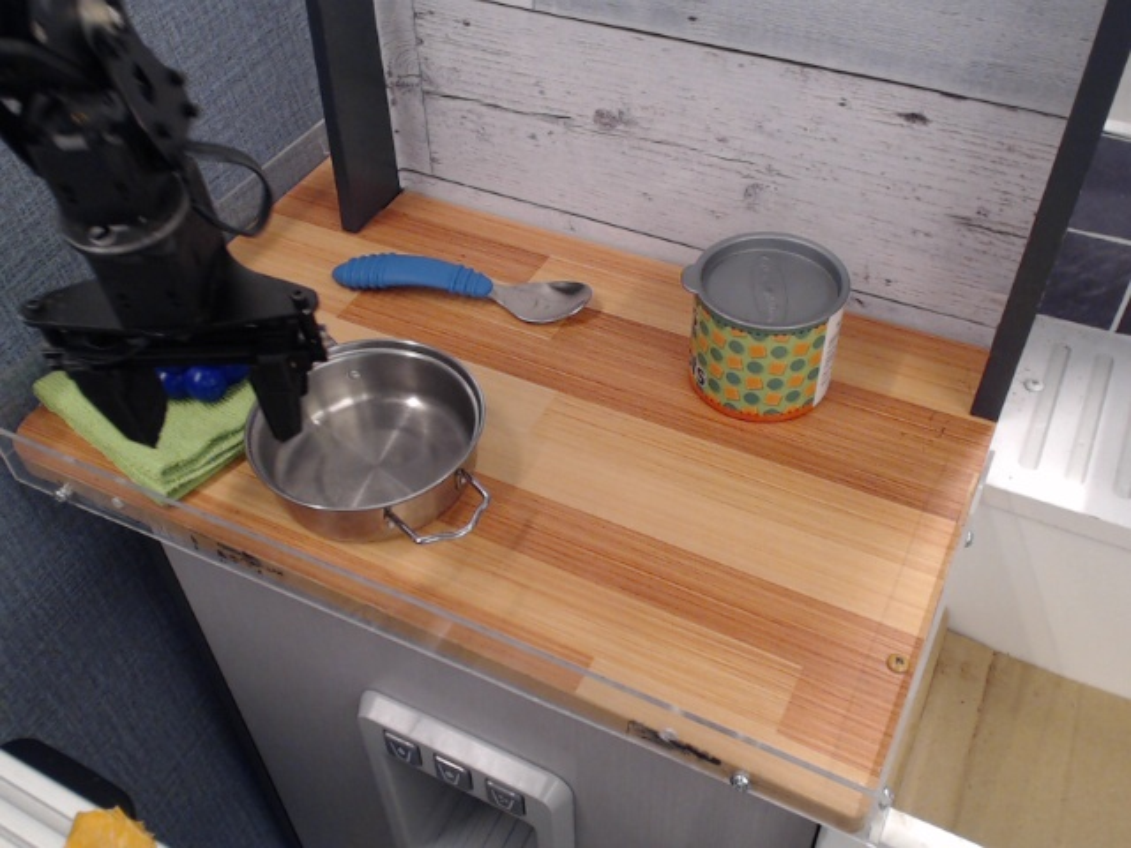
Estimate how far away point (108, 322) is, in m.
0.371
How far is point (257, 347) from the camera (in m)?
0.385
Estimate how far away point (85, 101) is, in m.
0.317
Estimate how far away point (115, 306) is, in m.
0.361
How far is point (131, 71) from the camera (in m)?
0.301
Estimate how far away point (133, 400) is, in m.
0.405
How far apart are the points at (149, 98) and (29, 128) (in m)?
0.034
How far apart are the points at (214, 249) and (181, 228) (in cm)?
3.1
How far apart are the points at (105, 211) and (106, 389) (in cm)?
8.5
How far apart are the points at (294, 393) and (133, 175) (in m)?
0.102
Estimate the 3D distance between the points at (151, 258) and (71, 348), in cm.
6.4
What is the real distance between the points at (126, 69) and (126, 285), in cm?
8.0
